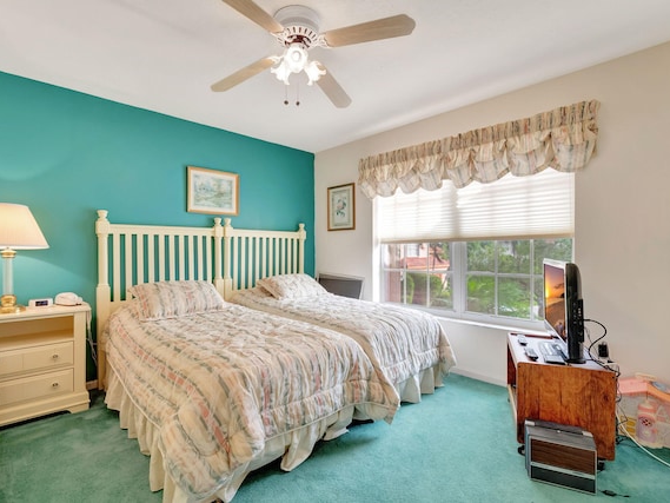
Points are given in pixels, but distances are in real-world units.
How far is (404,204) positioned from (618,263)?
187 cm

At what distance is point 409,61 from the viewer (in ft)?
7.64

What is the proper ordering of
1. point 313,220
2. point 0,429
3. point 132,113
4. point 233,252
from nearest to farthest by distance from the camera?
1. point 0,429
2. point 132,113
3. point 233,252
4. point 313,220

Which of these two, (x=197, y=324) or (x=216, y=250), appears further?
(x=216, y=250)

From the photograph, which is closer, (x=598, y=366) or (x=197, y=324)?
(x=598, y=366)

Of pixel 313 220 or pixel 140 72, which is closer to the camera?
pixel 140 72

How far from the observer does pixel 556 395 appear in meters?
1.85

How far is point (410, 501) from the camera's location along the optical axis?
5.14 feet

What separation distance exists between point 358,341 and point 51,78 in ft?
9.90

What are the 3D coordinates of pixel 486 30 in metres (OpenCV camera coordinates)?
(0.90, -1.31, 1.98)

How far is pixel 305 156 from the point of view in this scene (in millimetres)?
4463

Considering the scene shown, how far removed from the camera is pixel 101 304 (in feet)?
9.22

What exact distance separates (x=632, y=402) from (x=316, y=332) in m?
1.99

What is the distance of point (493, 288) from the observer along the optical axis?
3002 millimetres

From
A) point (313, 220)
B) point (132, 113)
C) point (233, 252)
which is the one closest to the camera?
point (132, 113)

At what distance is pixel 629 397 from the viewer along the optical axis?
204 cm

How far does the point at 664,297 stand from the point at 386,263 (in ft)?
7.50

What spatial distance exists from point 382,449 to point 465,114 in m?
2.77

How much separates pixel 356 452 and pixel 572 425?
120 centimetres

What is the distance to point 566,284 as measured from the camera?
1794mm

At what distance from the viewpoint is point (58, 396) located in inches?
92.5

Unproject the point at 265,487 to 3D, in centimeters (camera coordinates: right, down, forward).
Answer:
(-34, 116, 166)

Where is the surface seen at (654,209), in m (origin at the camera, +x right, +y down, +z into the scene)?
(2.03, -0.27, 2.12)
